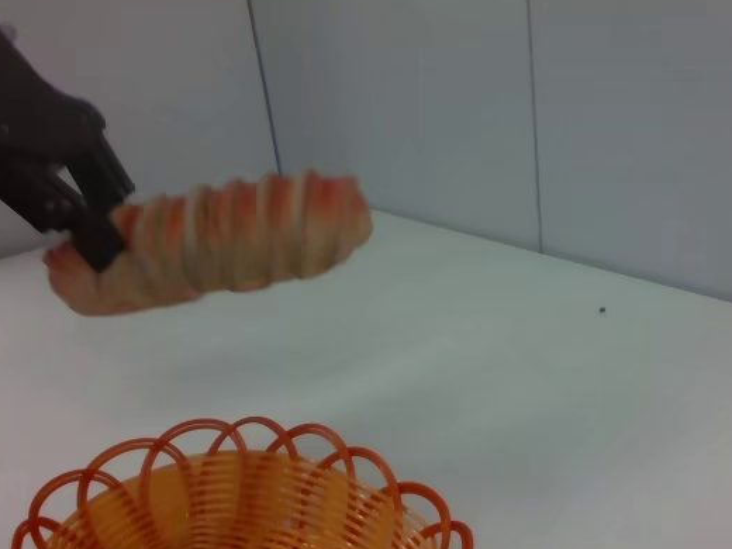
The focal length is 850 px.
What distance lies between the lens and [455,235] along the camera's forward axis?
0.73 m

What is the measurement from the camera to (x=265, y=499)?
1.128 ft

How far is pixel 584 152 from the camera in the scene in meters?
0.59

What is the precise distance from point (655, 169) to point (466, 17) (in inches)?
7.78

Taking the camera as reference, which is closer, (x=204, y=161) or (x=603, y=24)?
(x=603, y=24)

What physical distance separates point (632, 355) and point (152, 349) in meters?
0.31

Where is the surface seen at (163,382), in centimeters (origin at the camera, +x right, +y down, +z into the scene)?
(-12.3, 6.6, 52.7)

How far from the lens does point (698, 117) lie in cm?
50.2

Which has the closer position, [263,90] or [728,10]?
[728,10]

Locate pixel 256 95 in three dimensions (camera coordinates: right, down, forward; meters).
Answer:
(-0.121, -0.199, 0.960)

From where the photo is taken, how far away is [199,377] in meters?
0.53

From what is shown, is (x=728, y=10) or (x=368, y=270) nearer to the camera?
(x=728, y=10)

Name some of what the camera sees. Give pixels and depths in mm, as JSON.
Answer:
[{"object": "grey wall", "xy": [615, 99], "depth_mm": 550}]

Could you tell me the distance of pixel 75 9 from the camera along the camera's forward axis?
839 millimetres

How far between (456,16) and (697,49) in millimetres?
216

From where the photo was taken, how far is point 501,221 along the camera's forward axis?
68.5 centimetres

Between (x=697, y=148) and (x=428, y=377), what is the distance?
8.39 inches

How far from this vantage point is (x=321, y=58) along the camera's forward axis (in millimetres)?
841
